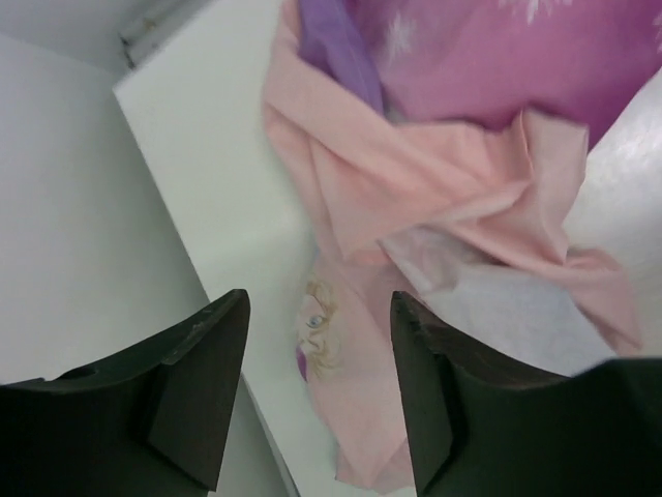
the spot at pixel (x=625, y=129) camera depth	276 mm.
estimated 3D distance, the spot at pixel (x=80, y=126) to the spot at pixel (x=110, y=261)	161 mm.
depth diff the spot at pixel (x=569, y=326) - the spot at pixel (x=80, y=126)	-212 mm.
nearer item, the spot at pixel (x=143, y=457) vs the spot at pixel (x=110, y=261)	The spot at pixel (x=143, y=457).
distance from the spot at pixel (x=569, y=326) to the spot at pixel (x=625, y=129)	147 mm.
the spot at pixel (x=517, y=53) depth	238 mm.
